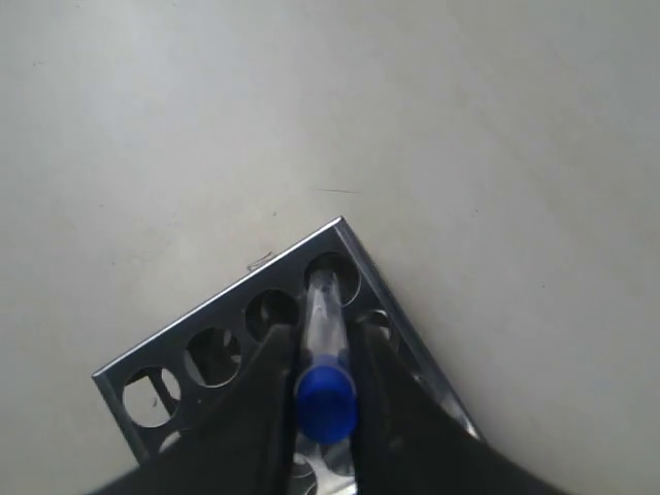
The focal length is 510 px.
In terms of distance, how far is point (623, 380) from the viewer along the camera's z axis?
10.18 inches

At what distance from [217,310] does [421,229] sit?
129 millimetres

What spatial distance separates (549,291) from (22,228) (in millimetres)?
287

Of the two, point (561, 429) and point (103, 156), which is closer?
point (561, 429)

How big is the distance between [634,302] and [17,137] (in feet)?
1.139

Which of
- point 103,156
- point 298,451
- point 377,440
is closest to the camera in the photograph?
point 377,440

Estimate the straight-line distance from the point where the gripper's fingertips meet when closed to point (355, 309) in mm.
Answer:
65

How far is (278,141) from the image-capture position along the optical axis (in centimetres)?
28.4

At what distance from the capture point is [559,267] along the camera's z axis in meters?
0.267

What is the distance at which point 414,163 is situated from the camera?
27.8 cm

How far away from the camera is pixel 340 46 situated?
28.9 cm

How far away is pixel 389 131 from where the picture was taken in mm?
281

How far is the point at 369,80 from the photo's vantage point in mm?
286

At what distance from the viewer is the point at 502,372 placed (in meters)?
0.262

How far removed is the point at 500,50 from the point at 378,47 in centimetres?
6.7

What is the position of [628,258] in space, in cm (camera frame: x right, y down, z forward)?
(15.5, 1.7, 26.6)

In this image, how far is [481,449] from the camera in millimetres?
70

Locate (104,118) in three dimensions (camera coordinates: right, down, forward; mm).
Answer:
(-127, -61, 291)

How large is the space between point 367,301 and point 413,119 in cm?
13.4

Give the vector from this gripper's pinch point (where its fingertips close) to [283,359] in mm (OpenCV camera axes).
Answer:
(-8, -7, -24)

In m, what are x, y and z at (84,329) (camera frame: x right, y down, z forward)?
(-0.131, 0.056, 0.275)

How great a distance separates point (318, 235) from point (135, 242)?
137 millimetres

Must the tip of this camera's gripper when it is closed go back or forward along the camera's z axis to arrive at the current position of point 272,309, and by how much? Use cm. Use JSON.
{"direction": "forward", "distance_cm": 6.8}

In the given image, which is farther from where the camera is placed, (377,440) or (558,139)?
(558,139)

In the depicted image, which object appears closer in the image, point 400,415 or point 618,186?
point 400,415

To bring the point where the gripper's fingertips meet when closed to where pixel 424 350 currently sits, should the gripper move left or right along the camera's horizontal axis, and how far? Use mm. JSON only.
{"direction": "right", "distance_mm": 35}

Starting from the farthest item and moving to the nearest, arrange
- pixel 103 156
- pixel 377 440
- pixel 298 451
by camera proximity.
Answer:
1. pixel 103 156
2. pixel 298 451
3. pixel 377 440
